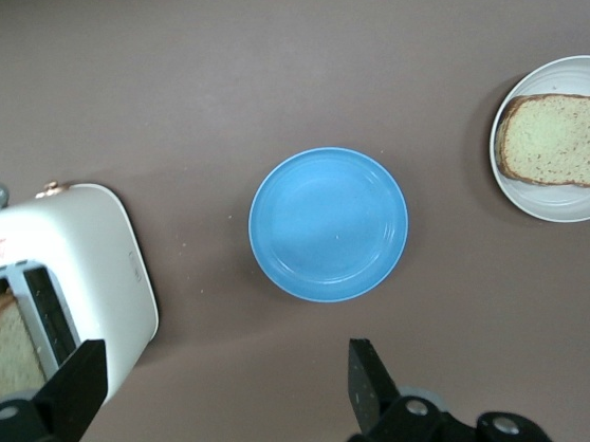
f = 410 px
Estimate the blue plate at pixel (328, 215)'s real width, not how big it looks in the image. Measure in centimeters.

Roughly 19.8cm.

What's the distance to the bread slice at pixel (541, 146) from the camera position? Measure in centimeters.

Roughly 49.5cm from the viewpoint.

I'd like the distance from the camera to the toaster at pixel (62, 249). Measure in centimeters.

I'd say 38.8cm.

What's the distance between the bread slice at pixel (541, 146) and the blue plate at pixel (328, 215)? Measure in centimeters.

Looks like 27.2cm.

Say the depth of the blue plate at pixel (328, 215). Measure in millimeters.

The camera is 529mm from the blue plate at pixel (328, 215).

